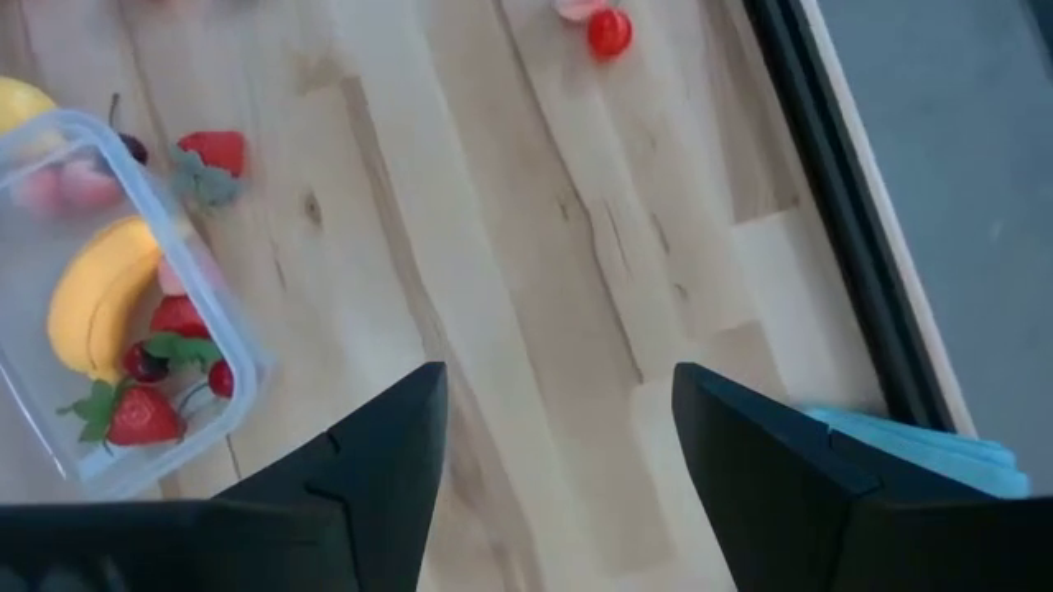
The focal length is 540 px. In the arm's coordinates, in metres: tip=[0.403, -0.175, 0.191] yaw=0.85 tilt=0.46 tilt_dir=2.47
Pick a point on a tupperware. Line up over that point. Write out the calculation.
Tupperware: at (99, 313)
Spot straight below the gripper: (551, 360)
Gap right in the image ≈ -0.232 m
Gap up in the image ≈ 0.024 m
Image right, in the arm's axes = (cos(yaw), sin(yaw)) = (cos(0.85), sin(0.85)) = (0.660, 0.751)
Image up, in the arm's axes = (-sin(yaw), cos(yaw)) = (-0.751, 0.660)
Move = gap right · image right + gap up · image up = -0.232 · (0.660, 0.751) + 0.024 · (-0.751, 0.660) = (-0.171, -0.158) m
Target = tip + move = (0.403, -0.175) + (-0.171, -0.158) = (0.232, -0.333) m
Distance to move = √((-0.171)² + (-0.158)²) = 0.233 m
Lined up to begin with (within 0.02 m)? 0.233 ≥ 0.02, so no
